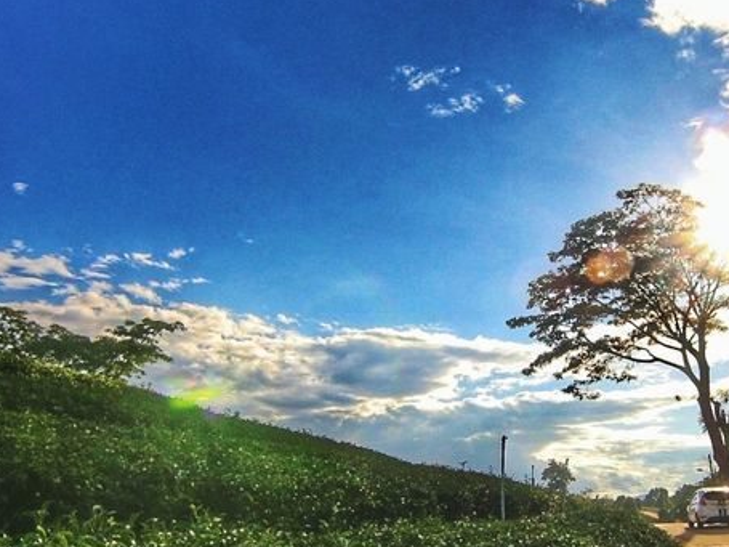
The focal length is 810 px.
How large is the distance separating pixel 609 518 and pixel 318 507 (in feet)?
19.5

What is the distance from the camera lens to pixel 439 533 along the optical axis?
880 cm

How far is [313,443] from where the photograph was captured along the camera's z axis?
63.2 feet

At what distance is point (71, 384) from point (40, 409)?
10.0 feet

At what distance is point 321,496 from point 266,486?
51.3 inches

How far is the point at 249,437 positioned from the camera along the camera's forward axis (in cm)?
1722

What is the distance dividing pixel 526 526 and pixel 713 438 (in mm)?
25053

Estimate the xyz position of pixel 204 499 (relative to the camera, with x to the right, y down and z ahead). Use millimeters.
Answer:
(-1930, 2879, 10501)

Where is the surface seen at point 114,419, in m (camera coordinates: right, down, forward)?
(-4.05, 2.50, 14.26)

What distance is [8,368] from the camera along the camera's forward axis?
674 inches

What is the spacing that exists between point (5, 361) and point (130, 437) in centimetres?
720

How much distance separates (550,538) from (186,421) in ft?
29.9

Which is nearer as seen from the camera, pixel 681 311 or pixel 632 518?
pixel 632 518

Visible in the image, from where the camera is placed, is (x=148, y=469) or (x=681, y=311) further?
(x=681, y=311)

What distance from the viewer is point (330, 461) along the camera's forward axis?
15.7 m

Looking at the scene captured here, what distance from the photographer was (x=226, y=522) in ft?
32.1

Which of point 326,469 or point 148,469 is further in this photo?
point 326,469

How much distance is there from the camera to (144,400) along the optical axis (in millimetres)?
17499

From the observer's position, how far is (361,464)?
55.3ft

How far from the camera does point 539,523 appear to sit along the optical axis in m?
11.3

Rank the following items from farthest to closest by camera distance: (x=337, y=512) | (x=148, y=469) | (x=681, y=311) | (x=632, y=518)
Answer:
(x=681, y=311)
(x=632, y=518)
(x=337, y=512)
(x=148, y=469)

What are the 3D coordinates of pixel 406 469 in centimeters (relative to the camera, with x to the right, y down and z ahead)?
(108, 462, 1885)

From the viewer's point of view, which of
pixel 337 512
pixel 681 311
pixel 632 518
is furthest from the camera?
pixel 681 311
